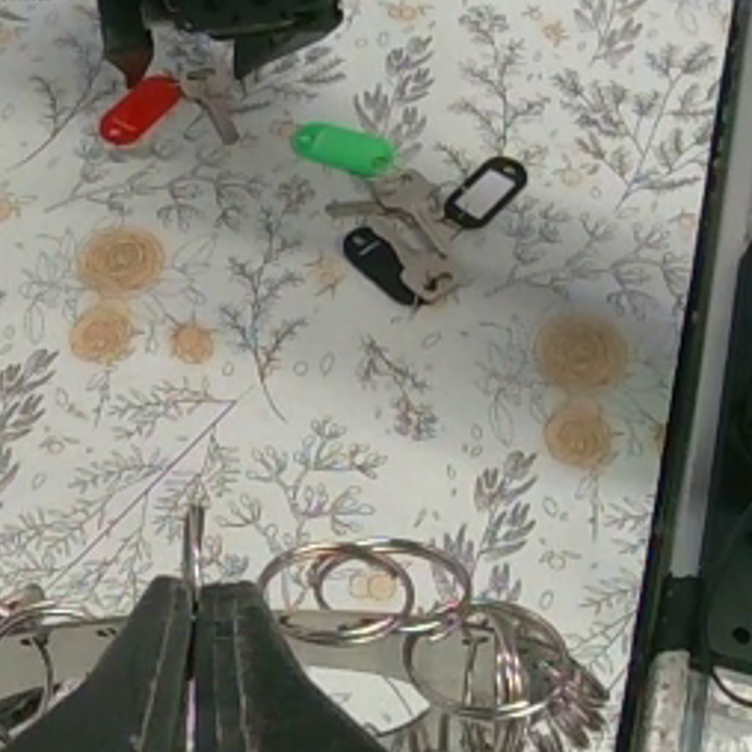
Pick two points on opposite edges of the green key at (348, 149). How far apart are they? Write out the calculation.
Real size ≈ 4.7 cm
Opposite edges: (298, 132), (390, 163)
Apparent size = sqrt((390 - 298)^2 + (163 - 132)^2) = 97 px
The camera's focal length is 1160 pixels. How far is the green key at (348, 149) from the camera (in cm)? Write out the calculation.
Distance from the camera = focal length * real size / apparent size = 1160 * 4.7 / 97 = 56.2 cm
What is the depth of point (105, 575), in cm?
44.3
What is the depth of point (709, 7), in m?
0.578
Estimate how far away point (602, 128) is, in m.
0.541
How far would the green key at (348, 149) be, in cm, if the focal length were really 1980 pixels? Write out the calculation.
Distance from the camera = focal length * real size / apparent size = 1980 * 4.7 / 97 = 95.9 cm
